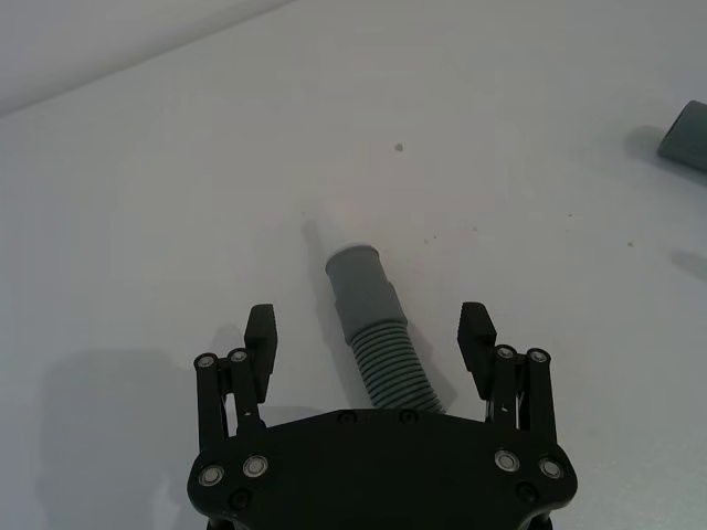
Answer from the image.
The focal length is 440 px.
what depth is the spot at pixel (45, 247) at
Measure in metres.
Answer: 0.256
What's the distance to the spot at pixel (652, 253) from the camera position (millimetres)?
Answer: 223
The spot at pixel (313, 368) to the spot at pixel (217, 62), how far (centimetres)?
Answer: 26.1
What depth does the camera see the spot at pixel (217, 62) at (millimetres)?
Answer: 342
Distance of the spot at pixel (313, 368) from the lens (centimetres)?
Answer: 21.2
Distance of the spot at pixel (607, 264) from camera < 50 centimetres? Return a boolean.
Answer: True
